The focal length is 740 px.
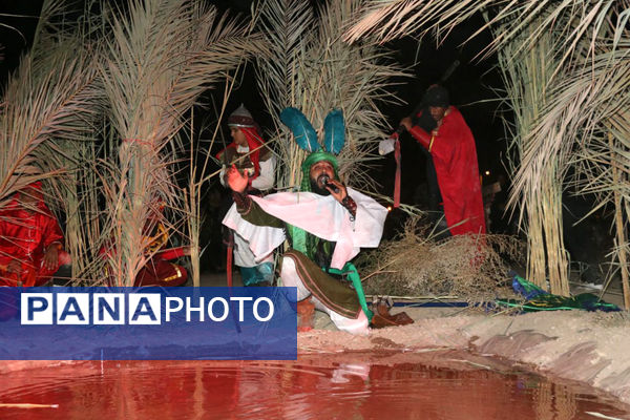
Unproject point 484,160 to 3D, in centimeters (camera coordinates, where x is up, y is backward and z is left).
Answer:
(80, -1194, -272)

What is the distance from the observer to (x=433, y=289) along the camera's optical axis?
6078 millimetres

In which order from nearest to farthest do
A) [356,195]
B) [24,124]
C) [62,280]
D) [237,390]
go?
[237,390] → [24,124] → [356,195] → [62,280]

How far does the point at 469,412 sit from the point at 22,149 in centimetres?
292

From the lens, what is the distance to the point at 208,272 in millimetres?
11695

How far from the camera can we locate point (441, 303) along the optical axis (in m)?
6.11

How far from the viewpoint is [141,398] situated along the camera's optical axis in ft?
11.8

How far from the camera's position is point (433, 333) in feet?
17.1

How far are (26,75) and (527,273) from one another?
12.2 feet

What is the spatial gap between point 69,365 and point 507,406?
8.46 feet

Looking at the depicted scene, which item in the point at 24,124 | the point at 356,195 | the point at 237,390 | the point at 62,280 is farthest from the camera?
the point at 62,280

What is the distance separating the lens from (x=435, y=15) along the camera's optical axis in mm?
2973

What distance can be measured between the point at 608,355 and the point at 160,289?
3.18 m

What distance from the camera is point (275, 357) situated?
4617 millimetres

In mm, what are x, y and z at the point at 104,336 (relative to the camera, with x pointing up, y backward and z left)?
(-821, -4832, 1366)

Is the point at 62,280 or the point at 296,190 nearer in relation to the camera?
the point at 296,190

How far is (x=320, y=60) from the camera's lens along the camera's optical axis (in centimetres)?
560

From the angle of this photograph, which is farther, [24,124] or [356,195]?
[356,195]

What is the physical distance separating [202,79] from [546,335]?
2763 millimetres

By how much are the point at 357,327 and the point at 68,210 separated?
2483 millimetres

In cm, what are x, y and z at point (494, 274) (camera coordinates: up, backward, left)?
(-52, -595, -143)

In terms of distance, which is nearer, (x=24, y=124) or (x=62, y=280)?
(x=24, y=124)

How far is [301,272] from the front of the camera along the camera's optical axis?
16.9 feet
